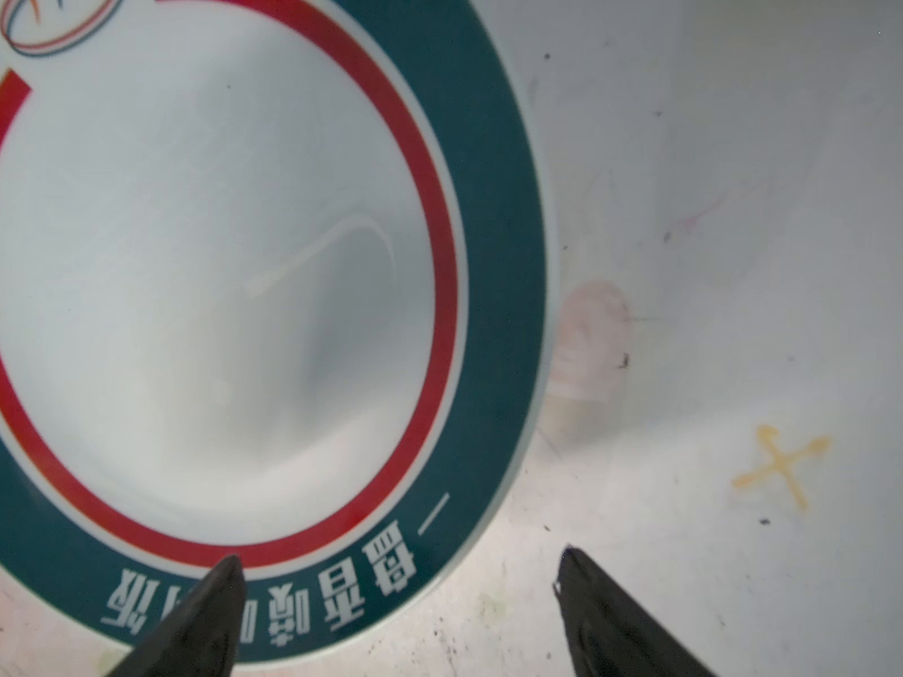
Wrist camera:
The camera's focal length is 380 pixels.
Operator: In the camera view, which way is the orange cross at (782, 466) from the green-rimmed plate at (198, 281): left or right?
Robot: Right.
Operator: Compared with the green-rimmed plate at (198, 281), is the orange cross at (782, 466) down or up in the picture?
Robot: Down.
